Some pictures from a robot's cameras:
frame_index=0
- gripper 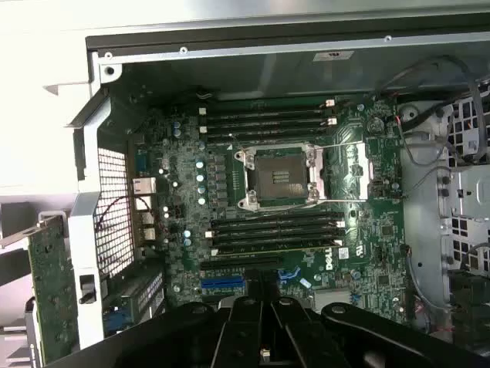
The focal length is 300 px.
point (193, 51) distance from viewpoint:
0.201m.
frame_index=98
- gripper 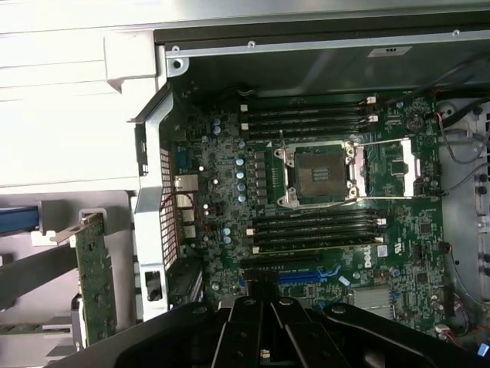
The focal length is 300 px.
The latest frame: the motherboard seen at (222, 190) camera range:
0.349m.
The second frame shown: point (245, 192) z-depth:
0.349m.
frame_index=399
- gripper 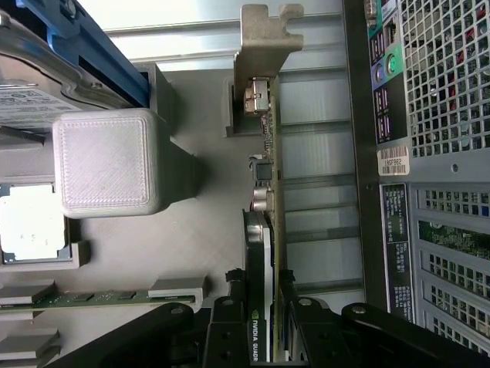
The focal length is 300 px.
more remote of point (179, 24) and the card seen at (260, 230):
Point (179, 24).
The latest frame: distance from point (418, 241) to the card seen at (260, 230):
0.126m.
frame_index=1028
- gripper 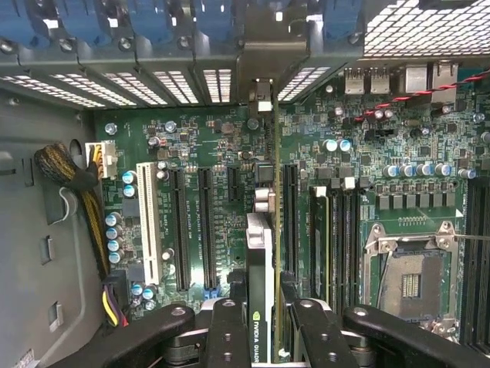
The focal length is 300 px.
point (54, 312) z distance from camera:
0.166m.
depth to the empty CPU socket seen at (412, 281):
0.236m.
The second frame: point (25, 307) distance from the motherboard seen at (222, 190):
0.277m.
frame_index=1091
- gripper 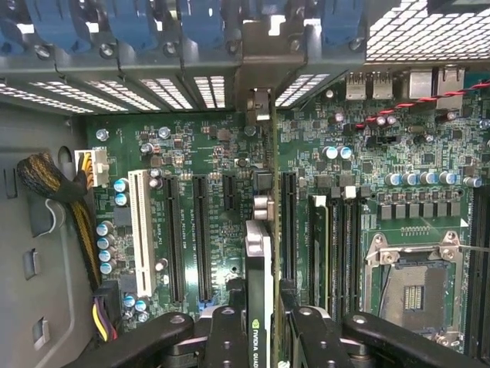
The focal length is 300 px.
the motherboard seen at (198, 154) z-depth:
0.210m.
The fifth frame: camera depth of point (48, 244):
0.168m.
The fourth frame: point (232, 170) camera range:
0.214m.
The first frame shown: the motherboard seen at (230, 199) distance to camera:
0.351m.
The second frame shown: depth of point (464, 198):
0.370m.
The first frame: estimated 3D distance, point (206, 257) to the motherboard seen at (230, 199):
0.073m.
